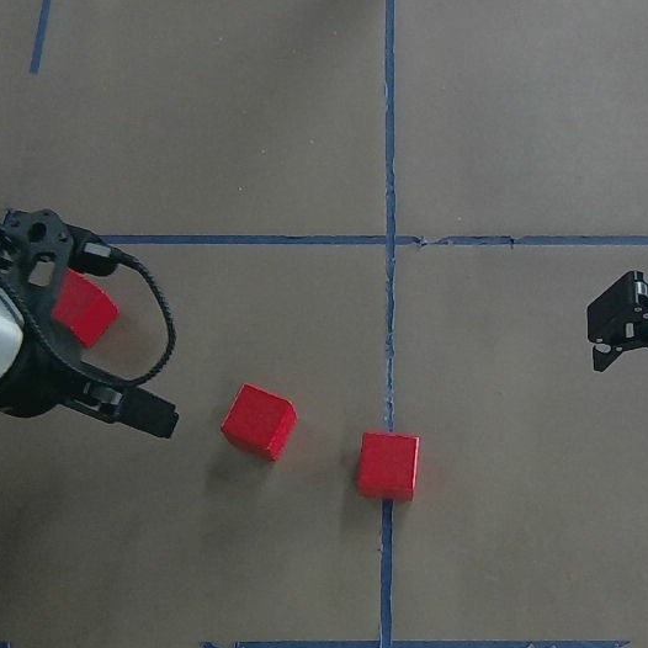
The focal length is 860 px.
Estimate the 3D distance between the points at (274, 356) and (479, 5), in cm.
48.8
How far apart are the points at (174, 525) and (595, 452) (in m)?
0.40
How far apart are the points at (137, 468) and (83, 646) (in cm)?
16.1
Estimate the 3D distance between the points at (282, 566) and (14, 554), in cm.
24.5
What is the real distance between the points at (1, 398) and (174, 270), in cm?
33.6
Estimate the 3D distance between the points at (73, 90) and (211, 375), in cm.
37.6
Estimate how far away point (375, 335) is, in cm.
86.0
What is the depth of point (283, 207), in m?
0.91
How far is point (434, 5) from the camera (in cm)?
101.0
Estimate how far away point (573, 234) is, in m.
0.90
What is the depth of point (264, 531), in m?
0.79
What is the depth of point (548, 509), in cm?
79.8
